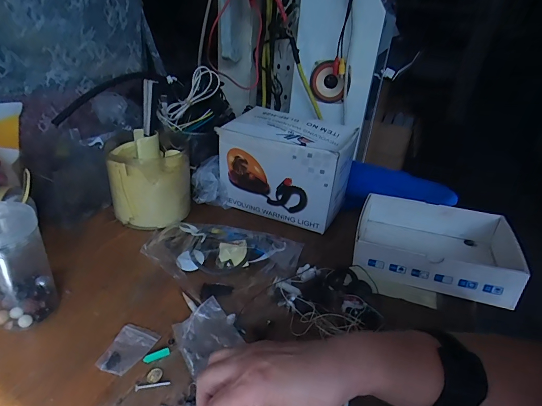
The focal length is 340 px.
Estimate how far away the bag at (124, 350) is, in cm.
34.5
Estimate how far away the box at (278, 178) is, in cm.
59.2
